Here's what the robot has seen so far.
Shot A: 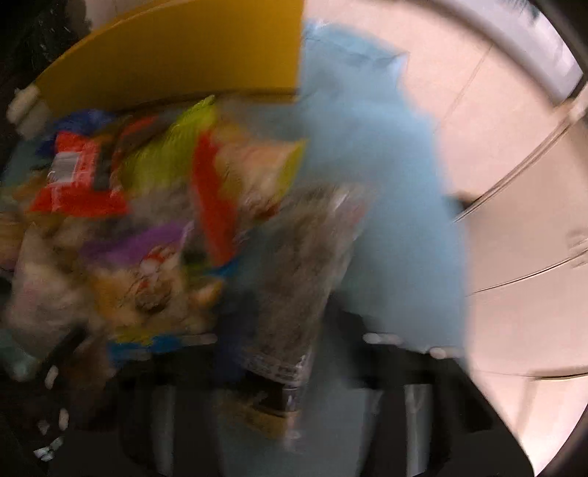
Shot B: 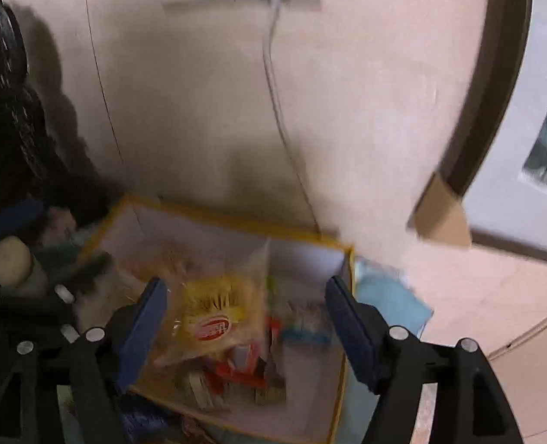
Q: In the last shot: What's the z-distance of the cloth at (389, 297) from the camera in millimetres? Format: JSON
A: {"value_mm": 381}
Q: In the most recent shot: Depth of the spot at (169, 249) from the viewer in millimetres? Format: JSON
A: {"value_mm": 377}
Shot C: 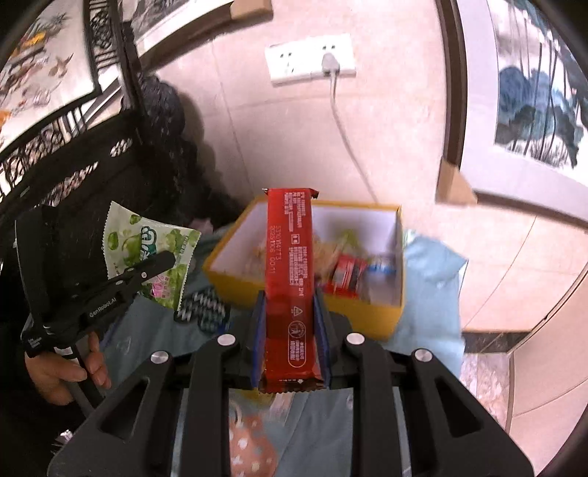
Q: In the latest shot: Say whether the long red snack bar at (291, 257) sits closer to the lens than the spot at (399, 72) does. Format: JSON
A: {"value": true}
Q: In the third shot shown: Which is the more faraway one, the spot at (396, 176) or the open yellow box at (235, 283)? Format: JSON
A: {"value": "spot at (396, 176)"}
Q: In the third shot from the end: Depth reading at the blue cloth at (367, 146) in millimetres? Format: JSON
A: {"value_mm": 168}
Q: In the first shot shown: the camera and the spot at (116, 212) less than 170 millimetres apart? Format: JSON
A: {"value": true}
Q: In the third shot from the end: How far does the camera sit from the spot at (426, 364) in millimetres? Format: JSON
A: {"value_mm": 66}
